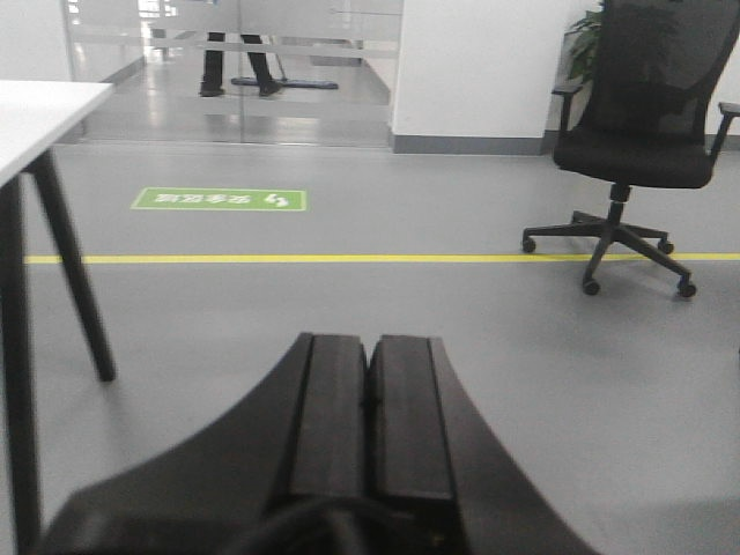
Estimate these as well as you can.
distance from camera to the point at (613, 219) = 7.2 feet
deeper object, the point at (145, 228) vs the point at (648, 502) = the point at (145, 228)
the point at (73, 335) vs the point at (186, 511) nearer camera = the point at (186, 511)
the point at (598, 153) depth = 6.3 feet
the point at (125, 301) depth (from camera) = 5.8 feet
true distance the point at (125, 301) to the point at (186, 511) = 6.1 feet
